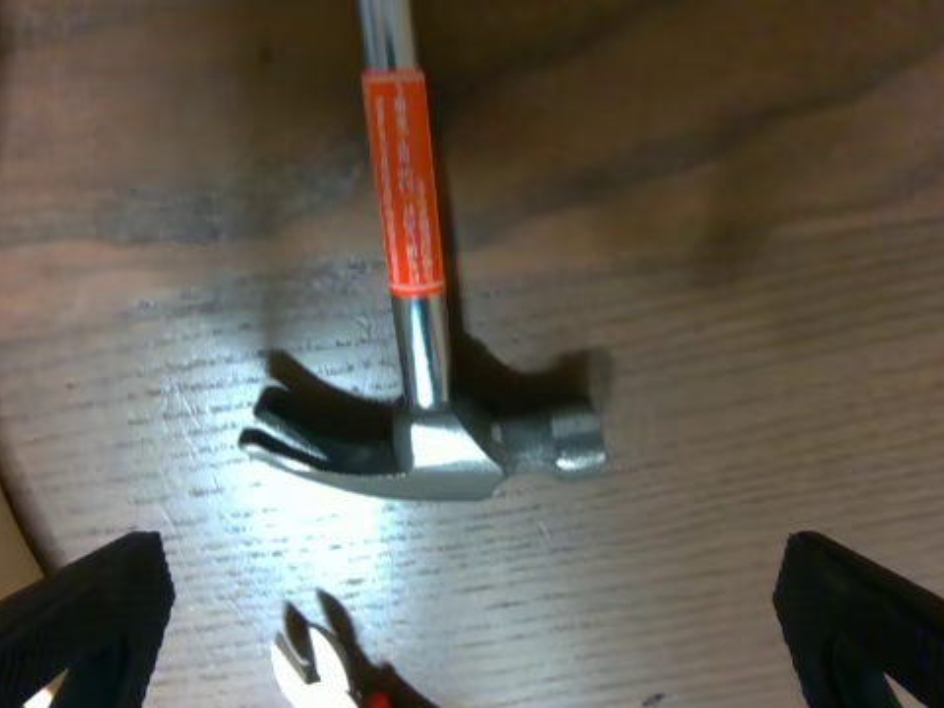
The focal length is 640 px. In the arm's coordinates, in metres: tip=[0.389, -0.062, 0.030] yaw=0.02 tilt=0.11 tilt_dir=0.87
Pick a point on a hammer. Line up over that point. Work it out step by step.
Hammer: at (455, 451)
Spot straight below the gripper: (457, 483)
Offset right in the image: about 0.000 m
Offset up in the image: about 0.007 m
Image right, in the arm's axes = (cos(yaw), sin(yaw)) = (cos(0.02), sin(0.02)) = (1.000, 0.020)
Image up, in the arm's axes = (-sin(yaw), cos(yaw)) = (-0.020, 1.000)
Move = offset right * image right + offset up * image up = 0.000 * (1.000, 0.020) + 0.007 * (-0.020, 1.000) = (0.000, 0.007) m
Target = tip + move = (0.389, -0.062) + (0.000, 0.007) = (0.389, -0.055) m
Length of the move = sqrt(0.000^2 + 0.007^2) = 0.007 m
Lined up before moving (within 0.02 m)? 0.007 < 0.02, so yes
